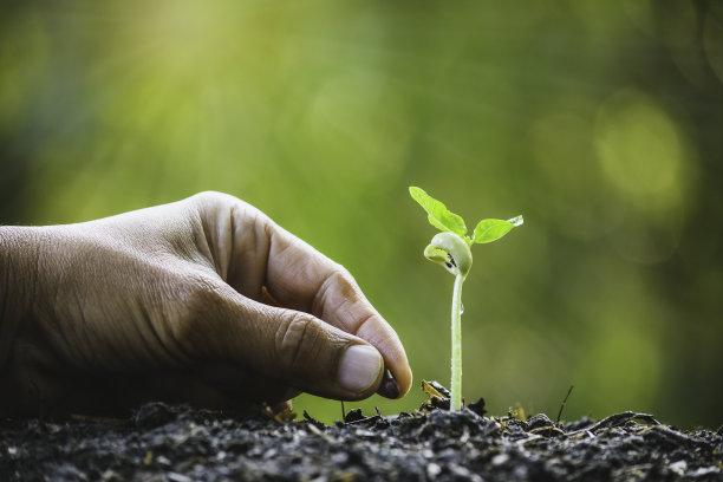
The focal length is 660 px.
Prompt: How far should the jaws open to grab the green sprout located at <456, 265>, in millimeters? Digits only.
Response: 36

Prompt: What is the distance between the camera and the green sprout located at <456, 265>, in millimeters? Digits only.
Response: 241

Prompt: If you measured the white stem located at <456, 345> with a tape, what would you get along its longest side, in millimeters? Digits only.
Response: 49

